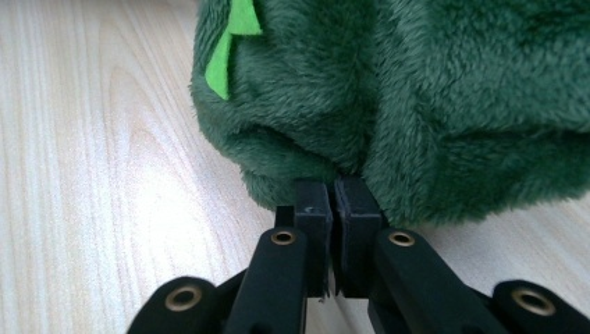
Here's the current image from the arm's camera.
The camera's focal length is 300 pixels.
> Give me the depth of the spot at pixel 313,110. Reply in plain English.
From the viewpoint of this photo, the spot at pixel 313,110 is 73 millimeters away.
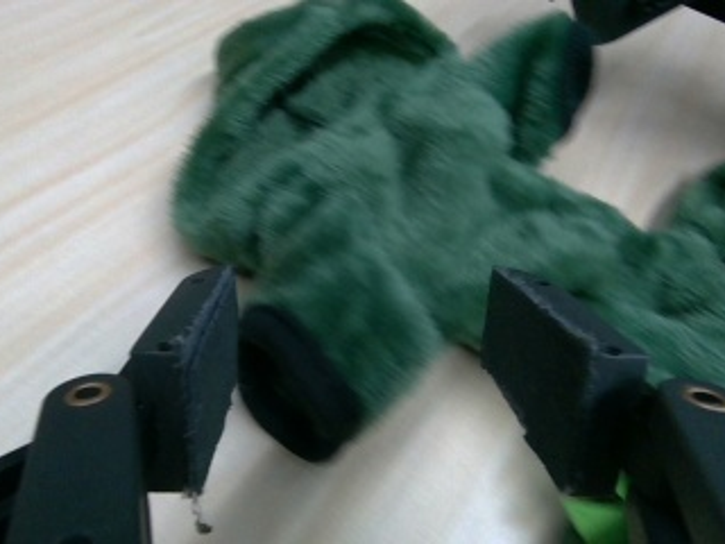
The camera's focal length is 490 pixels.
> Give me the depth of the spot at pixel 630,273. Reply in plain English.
From the viewpoint of this photo, the spot at pixel 630,273 is 169 millimeters away.
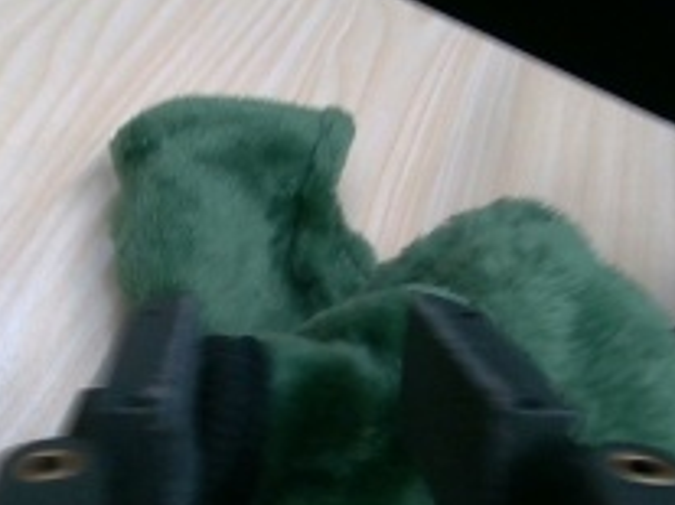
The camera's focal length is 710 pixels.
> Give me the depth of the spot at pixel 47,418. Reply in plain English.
From the viewpoint of this photo, the spot at pixel 47,418 is 167 millimeters away.
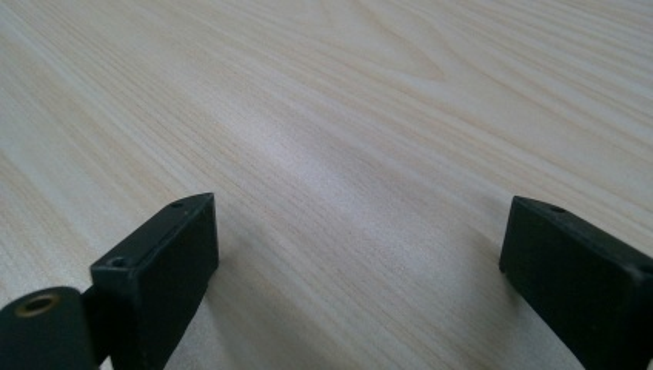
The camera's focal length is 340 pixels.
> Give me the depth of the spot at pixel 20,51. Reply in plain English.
From the viewpoint of this photo, the spot at pixel 20,51 is 147 millimeters away.
